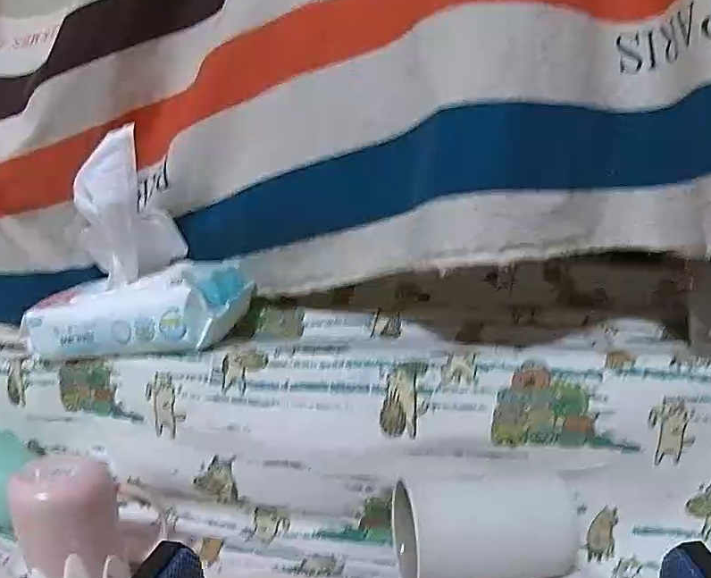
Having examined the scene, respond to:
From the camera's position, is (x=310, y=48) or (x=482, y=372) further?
(x=310, y=48)

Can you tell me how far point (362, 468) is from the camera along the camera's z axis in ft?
1.254

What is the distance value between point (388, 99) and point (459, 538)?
1.042 feet

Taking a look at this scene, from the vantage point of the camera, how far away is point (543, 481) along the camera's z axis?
0.324 m

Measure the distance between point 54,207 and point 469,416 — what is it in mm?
457

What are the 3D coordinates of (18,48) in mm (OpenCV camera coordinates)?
(-417, -310, 534)

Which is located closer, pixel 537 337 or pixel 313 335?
pixel 537 337

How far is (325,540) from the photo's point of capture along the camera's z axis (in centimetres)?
39.6

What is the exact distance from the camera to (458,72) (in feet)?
1.155

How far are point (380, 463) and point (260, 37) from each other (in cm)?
37.0

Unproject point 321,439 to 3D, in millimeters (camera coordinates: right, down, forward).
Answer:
(-26, 109, 389)

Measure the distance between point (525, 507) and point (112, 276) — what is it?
39.8cm

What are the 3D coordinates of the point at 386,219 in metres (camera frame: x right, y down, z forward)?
(0.023, -0.055, 0.433)

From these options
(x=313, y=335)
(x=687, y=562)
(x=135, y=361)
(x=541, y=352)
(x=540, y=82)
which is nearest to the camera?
(x=687, y=562)

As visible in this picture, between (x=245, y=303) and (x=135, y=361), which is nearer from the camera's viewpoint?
(x=135, y=361)

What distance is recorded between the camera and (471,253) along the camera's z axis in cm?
35.2

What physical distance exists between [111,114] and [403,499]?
44.7 cm

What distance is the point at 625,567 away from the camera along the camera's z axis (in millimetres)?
336

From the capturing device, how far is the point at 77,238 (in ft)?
1.738

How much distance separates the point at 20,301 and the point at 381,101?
1.393ft

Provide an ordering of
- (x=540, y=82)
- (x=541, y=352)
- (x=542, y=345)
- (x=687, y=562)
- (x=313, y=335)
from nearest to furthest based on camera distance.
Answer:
(x=687, y=562) < (x=540, y=82) < (x=541, y=352) < (x=542, y=345) < (x=313, y=335)

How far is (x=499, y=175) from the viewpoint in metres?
0.346

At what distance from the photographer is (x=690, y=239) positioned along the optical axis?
1.090 ft
